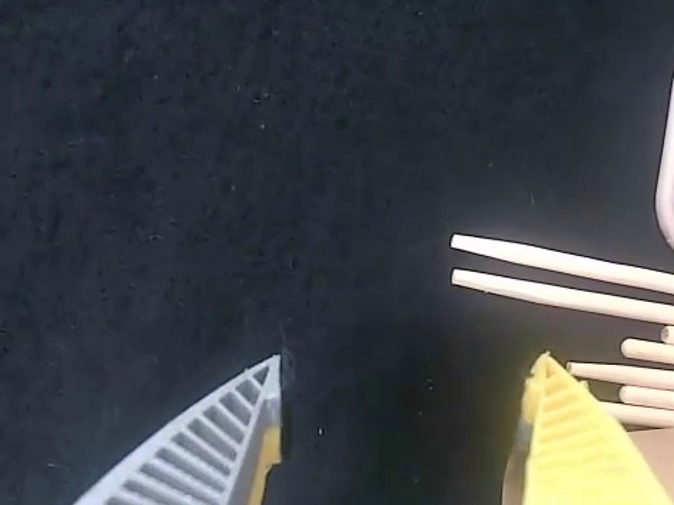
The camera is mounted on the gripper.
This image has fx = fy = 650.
**distance from camera to pixel (296, 192) (mm)? Return JSON.**
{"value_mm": 182}

**How far into the scene is pixel (430, 408), counting from the camera (mm)? Return JSON.**
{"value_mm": 175}

**Does pixel (514, 249) sit beyond the 90 mm mark from the camera? Return JSON.**
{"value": true}

**How far back from the lens is pixel (158, 345) (mm)? Return JSON.**
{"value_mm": 171}

**how far pixel (296, 192) from pixel (79, 425)
Use mm. Return JSON.**
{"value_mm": 83}

**So how far away from us is pixel (79, 425) in this picture (mm)? Return JSON.**
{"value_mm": 167}

**Estimate the camera's range to pixel (89, 341). Use mm. Return JSON.**
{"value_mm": 170}

**Guess how far pixel (256, 113) is from the lens. Use mm. Return JSON.**
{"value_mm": 188}

